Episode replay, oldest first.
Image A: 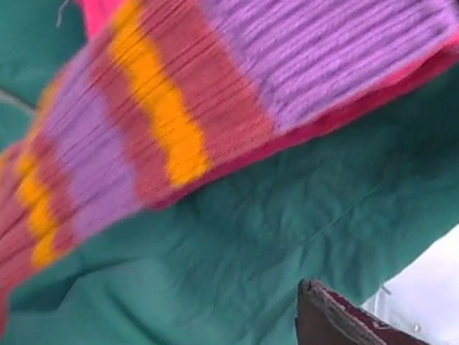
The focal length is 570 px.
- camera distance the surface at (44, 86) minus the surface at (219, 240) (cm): 8.8
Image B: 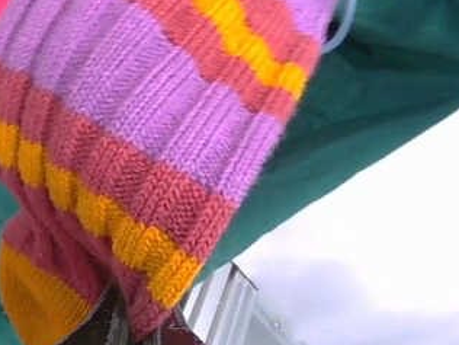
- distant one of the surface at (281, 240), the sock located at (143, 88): surface at (281, 240)
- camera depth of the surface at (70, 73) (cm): 11.9
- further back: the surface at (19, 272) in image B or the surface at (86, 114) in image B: surface at (19, 272) in image B
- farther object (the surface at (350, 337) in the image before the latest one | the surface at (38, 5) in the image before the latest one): surface at (38, 5) in the image before the latest one
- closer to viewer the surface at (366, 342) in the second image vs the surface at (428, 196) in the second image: surface at (428, 196) in the second image
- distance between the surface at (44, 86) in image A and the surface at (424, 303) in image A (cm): 49.7
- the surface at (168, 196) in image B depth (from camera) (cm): 11.1
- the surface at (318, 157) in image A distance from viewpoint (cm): 35.4
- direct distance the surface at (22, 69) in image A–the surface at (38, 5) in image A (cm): 7.4
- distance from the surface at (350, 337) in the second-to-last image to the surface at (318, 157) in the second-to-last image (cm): 25.4
